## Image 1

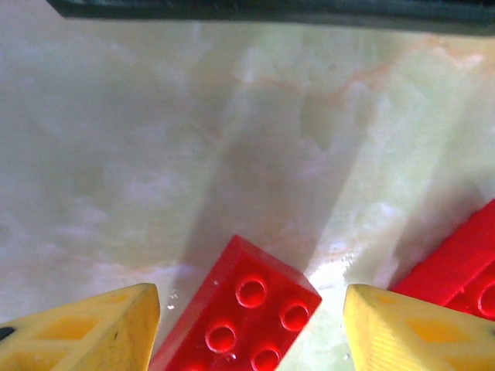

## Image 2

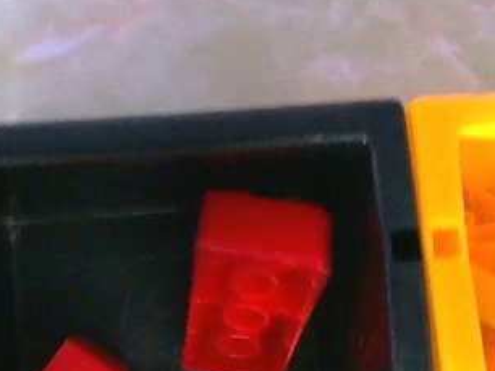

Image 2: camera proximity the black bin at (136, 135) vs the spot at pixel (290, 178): The black bin at (136, 135).
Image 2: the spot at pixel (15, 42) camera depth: 22 cm.
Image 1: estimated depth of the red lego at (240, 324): 9 cm.
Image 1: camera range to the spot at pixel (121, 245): 10 cm.
